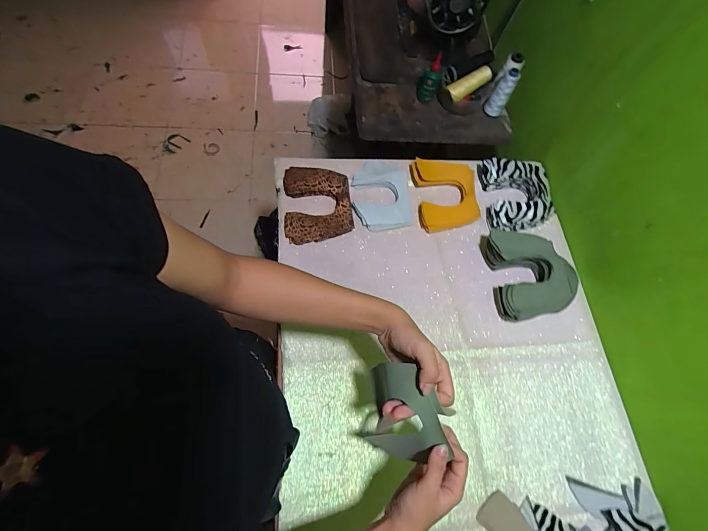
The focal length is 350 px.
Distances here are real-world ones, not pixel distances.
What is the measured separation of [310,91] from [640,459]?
206.7 cm

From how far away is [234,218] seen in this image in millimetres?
1618

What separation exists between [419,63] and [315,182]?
0.476 metres

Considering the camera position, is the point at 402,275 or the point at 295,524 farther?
the point at 402,275

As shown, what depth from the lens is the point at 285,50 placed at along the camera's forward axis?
6.787 ft

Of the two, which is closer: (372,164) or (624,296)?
(624,296)

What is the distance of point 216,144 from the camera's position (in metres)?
1.662

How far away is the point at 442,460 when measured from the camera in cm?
37.7

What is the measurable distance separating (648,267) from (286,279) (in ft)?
1.938

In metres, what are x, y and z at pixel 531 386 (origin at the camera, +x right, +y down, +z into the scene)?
(0.316, 0.215, 0.621)

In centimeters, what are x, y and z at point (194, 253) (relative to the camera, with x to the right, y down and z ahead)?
(-14.7, -1.1, 31.9)

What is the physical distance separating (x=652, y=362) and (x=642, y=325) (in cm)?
6.1

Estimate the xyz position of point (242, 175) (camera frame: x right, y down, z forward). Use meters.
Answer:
(-0.528, -0.427, 1.652)

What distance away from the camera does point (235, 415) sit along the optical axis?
12.58 inches

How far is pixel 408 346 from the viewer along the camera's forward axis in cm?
37.4

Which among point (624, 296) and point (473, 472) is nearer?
point (473, 472)

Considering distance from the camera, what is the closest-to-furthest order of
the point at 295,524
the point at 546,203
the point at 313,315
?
the point at 313,315 → the point at 295,524 → the point at 546,203

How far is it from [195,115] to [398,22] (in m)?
1.203

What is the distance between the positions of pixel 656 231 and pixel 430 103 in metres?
0.578

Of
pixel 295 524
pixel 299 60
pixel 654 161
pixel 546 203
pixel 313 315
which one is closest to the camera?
pixel 313 315

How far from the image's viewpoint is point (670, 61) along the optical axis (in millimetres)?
553

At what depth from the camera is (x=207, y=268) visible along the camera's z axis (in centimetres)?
34.1

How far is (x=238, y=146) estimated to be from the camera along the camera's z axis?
5.624 feet
